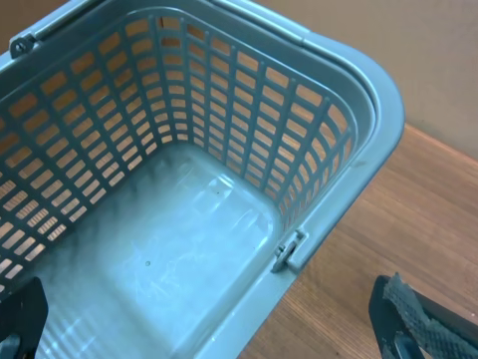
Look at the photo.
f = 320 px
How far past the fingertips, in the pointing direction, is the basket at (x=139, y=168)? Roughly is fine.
15 in forward.

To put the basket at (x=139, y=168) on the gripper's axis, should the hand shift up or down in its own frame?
Down.

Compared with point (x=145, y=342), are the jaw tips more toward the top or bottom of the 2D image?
Top.

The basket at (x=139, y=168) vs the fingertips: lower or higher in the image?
Higher.

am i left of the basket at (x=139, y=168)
No.

